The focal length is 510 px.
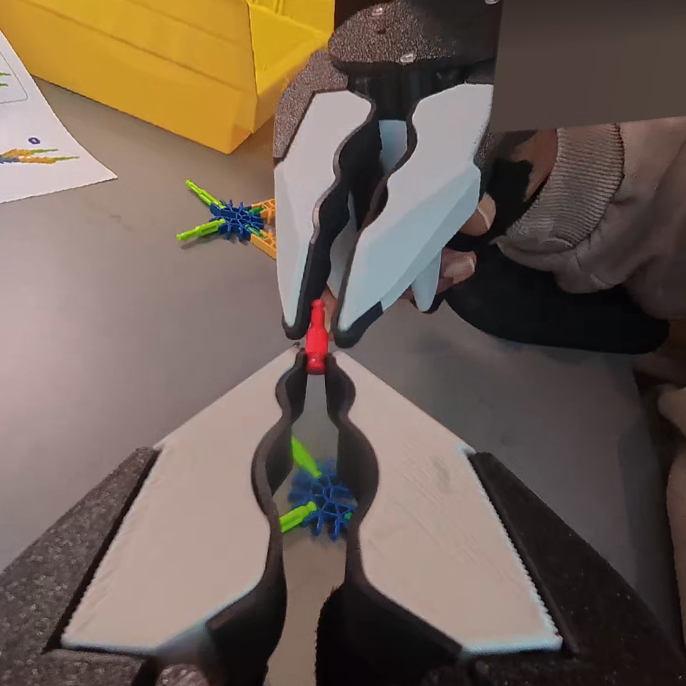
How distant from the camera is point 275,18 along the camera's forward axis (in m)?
0.519

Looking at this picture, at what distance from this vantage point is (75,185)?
0.326m

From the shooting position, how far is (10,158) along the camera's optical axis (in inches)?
12.86

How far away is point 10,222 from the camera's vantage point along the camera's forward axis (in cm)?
28.5

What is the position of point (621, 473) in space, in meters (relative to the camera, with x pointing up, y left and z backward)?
(-0.076, -0.155, -0.281)

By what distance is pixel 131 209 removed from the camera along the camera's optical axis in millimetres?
326

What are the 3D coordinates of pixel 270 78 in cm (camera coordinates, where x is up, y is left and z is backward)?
(19.1, 5.6, -40.8)

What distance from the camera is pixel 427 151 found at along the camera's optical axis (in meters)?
0.164

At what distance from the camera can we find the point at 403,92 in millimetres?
199

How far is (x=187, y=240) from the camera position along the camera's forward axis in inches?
12.48

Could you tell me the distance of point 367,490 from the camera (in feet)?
0.316
